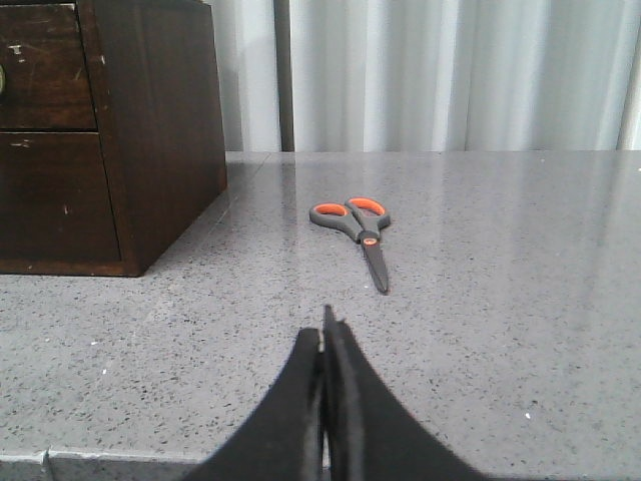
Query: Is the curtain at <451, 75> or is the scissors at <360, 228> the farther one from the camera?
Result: curtain
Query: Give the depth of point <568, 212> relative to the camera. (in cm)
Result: 51.2
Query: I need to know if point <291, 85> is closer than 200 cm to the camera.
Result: Yes
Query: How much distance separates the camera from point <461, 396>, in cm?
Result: 25.7
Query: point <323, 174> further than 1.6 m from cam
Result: No
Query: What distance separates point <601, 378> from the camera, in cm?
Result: 26.8
